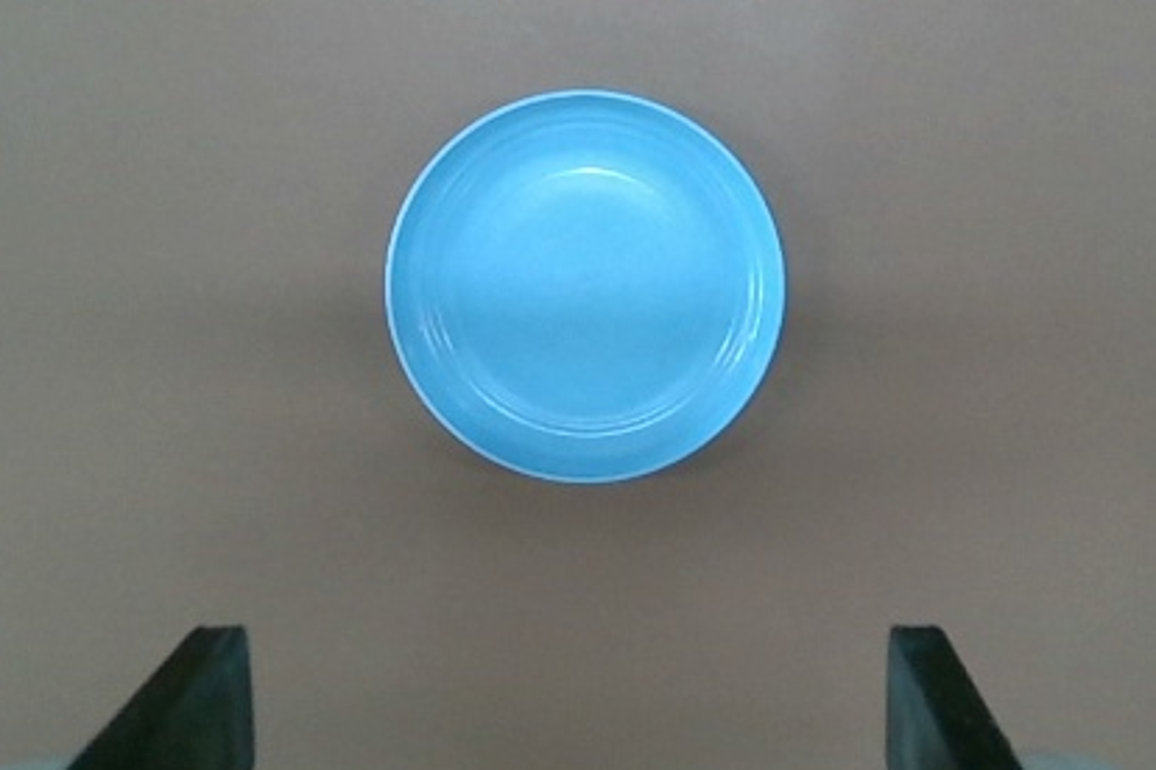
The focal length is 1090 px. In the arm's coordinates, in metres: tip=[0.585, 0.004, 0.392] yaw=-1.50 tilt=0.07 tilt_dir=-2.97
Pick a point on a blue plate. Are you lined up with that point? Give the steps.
Blue plate: pixel (584, 285)
Spot straight below the gripper: (614, 246)
Offset right in the picture ≈ -0.015 m
Offset up in the picture ≈ -0.019 m
Picture right, in the arm's axes = (cos(yaw), sin(yaw)) = (cos(-1.50), sin(-1.50)) = (0.071, -0.997)
Picture up, in the arm's axes = (-sin(yaw), cos(yaw)) = (0.997, 0.071)
Move = offset right · picture right + offset up · picture up = -0.015 · (0.071, -0.997) + (-0.019) · (0.997, 0.071) = (-0.020, 0.014) m
Target = tip + move = (0.585, 0.004) + (-0.020, 0.014) = (0.565, 0.018) m
Length of the move = √((-0.020)² + 0.014²) = 0.024 m
Lined up (within 0.02 m)? 0.024 ≥ 0.02, so no
